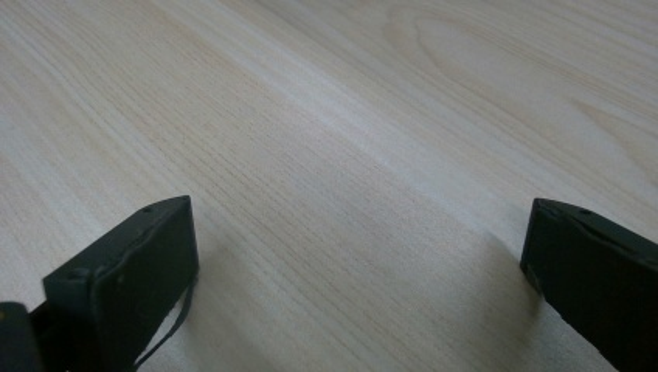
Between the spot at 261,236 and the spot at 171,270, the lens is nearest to the spot at 171,270.
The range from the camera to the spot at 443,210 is 11 centimeters.
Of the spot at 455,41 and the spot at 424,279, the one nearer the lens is the spot at 424,279.
